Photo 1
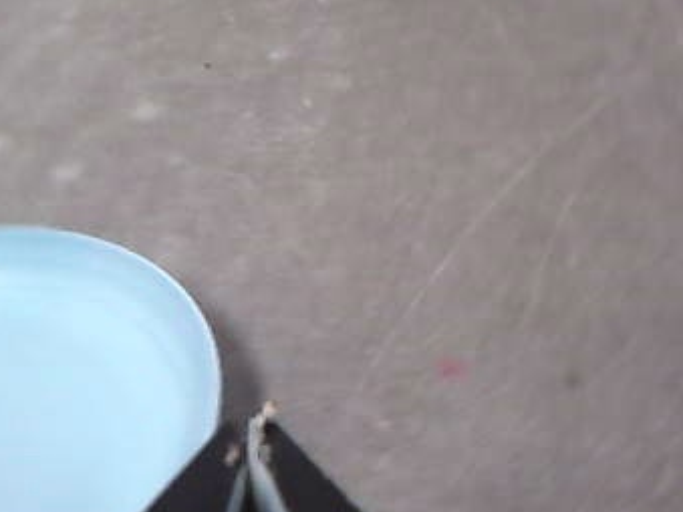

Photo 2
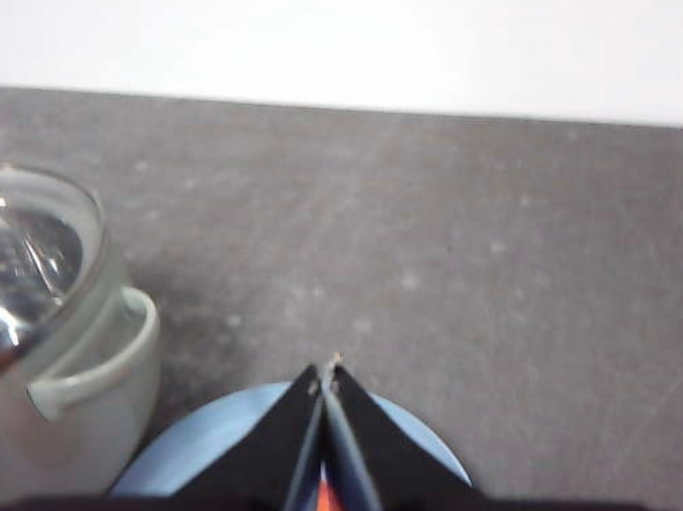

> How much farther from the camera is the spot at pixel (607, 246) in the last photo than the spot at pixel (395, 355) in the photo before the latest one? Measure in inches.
8.2 in
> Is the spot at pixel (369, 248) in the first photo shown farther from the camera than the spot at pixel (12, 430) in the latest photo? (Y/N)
Y
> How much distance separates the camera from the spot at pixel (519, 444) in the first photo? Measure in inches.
10.9 in
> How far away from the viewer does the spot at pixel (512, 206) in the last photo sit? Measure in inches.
22.8 in
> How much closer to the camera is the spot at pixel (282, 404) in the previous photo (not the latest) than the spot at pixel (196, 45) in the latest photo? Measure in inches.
20.8 in
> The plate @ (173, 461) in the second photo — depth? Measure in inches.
13.9 in
